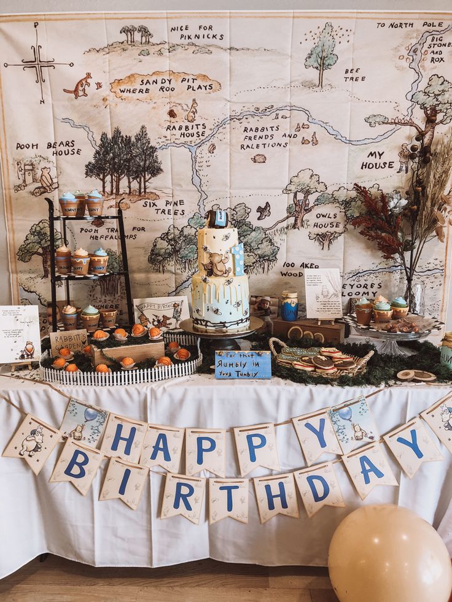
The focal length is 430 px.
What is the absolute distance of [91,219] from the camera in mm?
1867

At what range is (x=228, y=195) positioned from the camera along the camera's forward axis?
6.70 ft

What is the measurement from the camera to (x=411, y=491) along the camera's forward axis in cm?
157

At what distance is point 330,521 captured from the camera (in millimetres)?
1590

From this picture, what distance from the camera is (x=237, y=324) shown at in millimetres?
1723

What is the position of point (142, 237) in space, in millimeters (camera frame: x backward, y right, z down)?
(-2092, -406, -309)

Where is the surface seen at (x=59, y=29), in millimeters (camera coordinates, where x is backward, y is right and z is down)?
(-1901, -734, -1195)

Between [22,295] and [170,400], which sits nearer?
[170,400]

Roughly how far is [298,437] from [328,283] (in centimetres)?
75

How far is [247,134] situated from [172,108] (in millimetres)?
363

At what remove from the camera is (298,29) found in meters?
1.88

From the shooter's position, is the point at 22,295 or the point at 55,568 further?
the point at 22,295

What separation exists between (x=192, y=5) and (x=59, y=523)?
86.7 inches

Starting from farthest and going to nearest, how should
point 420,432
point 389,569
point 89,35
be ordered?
point 89,35
point 420,432
point 389,569

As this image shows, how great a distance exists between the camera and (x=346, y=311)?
2.15m

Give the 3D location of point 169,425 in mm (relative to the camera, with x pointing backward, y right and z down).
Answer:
(-1569, -204, 453)

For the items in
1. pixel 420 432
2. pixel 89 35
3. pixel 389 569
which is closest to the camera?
pixel 389 569

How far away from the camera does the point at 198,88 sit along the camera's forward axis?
1.95 m

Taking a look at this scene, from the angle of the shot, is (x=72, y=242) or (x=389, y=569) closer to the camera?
(x=389, y=569)

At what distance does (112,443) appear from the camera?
1.57m

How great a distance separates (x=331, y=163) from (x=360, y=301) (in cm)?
67

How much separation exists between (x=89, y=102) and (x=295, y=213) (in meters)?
1.07

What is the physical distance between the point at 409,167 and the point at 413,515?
1453 millimetres
